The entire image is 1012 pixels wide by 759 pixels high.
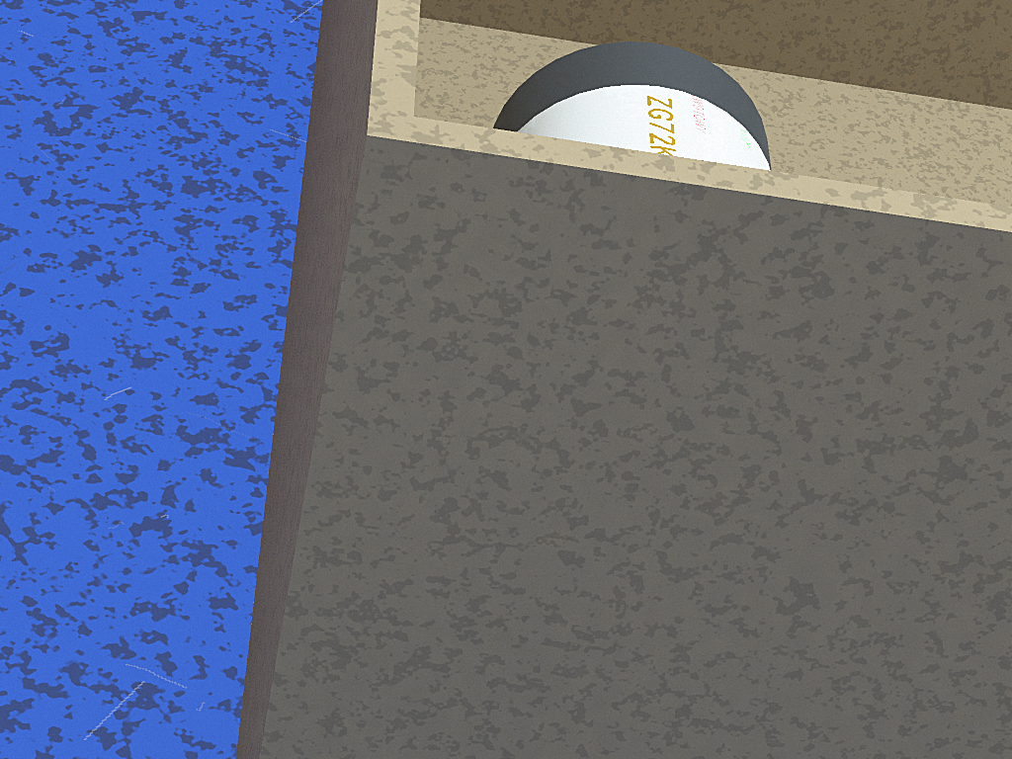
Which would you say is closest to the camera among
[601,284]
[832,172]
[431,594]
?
[601,284]

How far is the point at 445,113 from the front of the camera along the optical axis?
0.541 metres

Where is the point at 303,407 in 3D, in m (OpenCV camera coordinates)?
(-0.024, 0.003, 0.305)

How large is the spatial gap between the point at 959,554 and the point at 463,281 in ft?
0.209

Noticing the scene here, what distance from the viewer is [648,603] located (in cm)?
27.2

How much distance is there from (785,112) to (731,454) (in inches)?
12.47

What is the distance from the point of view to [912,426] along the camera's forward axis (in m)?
0.256

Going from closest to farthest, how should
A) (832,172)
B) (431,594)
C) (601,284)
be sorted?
(601,284) → (431,594) → (832,172)

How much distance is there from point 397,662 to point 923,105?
333mm

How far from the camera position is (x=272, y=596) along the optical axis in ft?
1.066

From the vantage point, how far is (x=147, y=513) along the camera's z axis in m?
0.435

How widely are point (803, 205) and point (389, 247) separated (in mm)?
40

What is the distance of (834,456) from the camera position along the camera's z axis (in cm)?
25.9

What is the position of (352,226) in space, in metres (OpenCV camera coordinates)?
(-0.015, -0.015, 0.240)

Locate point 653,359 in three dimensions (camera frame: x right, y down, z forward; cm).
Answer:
(1.5, -0.2, 25.0)

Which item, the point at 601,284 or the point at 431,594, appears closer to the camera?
the point at 601,284

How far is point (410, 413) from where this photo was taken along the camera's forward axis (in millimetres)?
255

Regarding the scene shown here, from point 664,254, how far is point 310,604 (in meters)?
0.060

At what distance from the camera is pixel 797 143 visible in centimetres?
55.6

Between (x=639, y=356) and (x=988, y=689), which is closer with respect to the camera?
(x=639, y=356)

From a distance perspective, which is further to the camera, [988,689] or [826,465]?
[988,689]

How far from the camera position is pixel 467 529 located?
26.5cm
